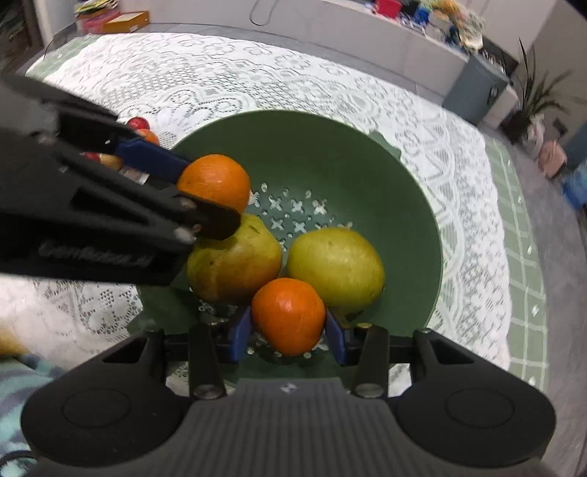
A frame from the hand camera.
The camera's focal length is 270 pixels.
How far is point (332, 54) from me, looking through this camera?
128.2 cm
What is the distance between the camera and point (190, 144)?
17.7 cm
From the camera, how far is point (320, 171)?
23.6 cm
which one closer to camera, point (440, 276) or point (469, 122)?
point (440, 276)
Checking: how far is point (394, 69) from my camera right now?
128.0 cm
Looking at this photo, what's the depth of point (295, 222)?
25.4 cm
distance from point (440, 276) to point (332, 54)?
159.8 cm
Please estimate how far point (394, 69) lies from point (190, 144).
161.7 cm
